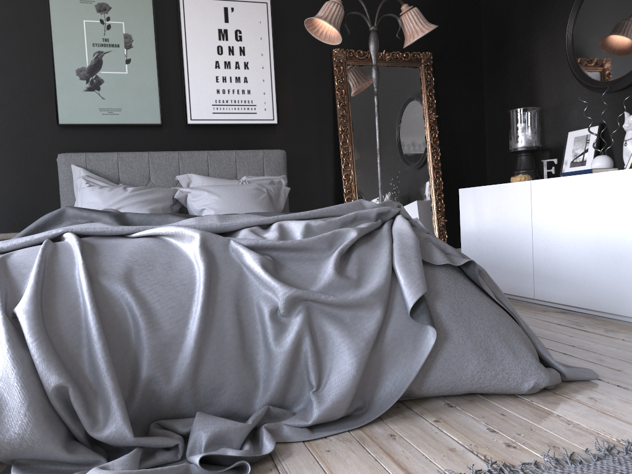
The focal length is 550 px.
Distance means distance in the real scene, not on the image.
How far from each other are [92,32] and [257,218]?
9.23 ft

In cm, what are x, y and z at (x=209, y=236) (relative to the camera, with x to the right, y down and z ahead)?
(-39, -4, 201)

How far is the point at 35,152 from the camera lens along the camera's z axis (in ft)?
13.8

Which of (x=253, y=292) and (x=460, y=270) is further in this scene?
(x=460, y=270)

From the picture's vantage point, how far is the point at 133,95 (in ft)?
14.3

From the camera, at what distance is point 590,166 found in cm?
404

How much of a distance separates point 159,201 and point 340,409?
101 inches

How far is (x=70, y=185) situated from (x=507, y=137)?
3796 millimetres

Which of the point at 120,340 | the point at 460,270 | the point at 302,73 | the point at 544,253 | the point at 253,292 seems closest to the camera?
the point at 120,340

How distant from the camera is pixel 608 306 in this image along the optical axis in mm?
3263

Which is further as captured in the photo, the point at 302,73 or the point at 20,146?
the point at 302,73

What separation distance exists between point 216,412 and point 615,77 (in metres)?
3.63

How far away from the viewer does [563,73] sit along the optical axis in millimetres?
4365

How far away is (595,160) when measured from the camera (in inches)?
144

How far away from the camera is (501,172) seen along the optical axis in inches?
205

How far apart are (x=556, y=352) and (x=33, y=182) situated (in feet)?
12.6

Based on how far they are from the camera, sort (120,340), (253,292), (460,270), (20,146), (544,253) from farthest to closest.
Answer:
(20,146) → (544,253) → (460,270) → (253,292) → (120,340)

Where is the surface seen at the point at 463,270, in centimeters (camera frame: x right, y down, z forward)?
(62, 9, 228)

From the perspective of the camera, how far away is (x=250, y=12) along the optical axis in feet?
15.2

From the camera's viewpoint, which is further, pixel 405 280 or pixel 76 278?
pixel 405 280

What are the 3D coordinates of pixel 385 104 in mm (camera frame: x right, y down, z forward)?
(634, -1310, 5000)

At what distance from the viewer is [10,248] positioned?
81.6 inches

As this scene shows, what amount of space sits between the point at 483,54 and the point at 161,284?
4542mm
